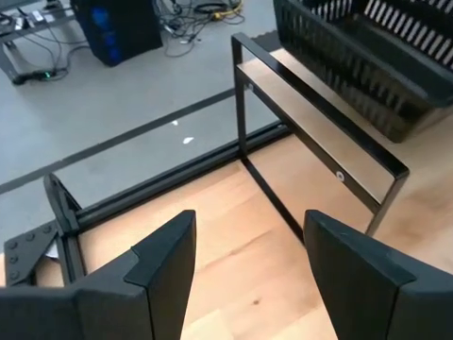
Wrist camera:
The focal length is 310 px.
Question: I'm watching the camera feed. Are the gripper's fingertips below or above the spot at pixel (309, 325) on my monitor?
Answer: Above.

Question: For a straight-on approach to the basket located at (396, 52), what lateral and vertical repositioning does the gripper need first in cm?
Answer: 14.6 cm right / 6.4 cm up.

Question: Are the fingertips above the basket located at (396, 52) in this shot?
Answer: No.

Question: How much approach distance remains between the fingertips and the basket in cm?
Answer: 19.6 cm.

